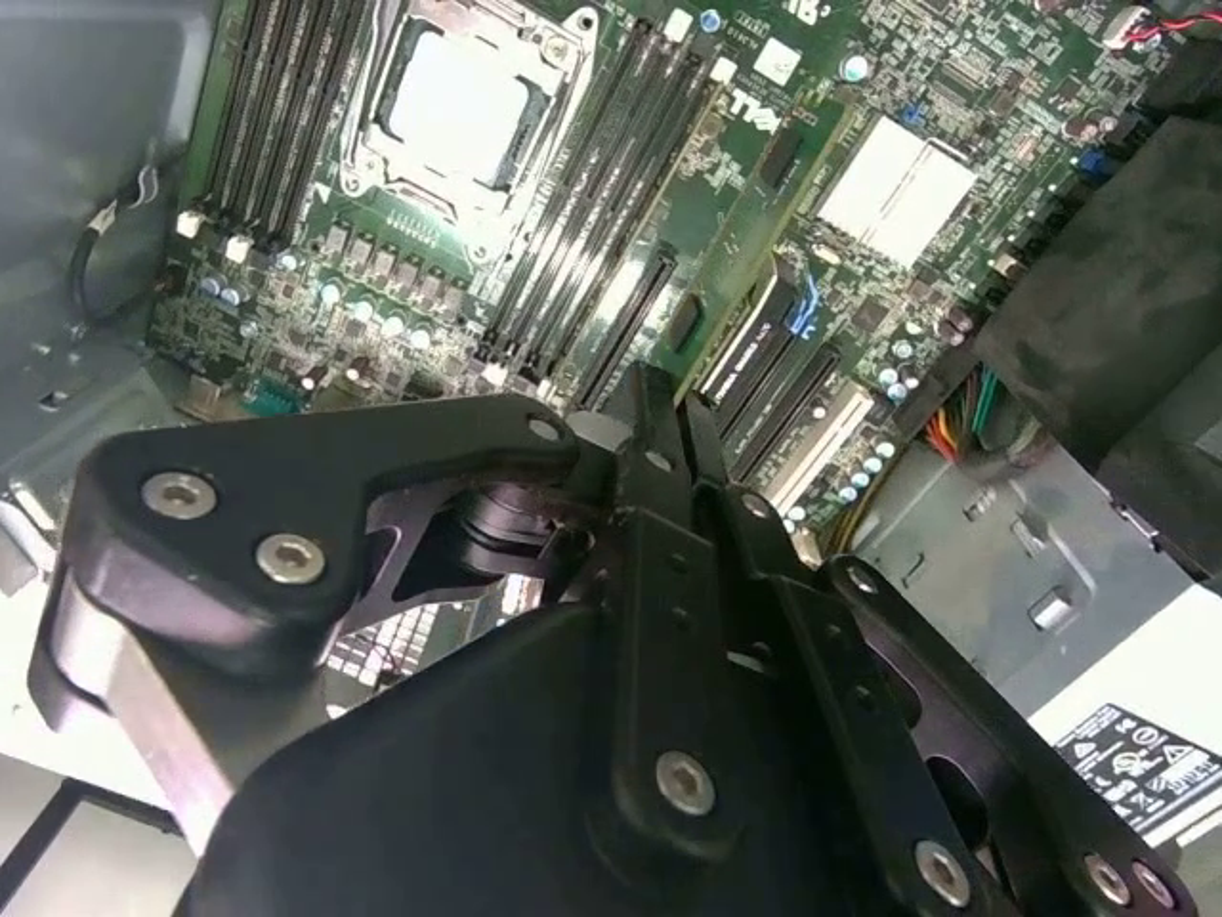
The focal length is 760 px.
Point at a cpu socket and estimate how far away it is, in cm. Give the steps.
Position in the image: (472, 86)
Opposite edges: (371, 57), (561, 141)
Size in the image = √((561 - 371)² + (141 - 57)²) = 208 px
Physical size ≈ 7.5 cm
Distance from the camera = focal length × physical size / size in the image = 760 × 7.5 / 208 = 27.4 cm
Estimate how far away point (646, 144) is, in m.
0.286
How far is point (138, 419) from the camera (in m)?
0.283
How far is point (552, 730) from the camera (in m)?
0.071
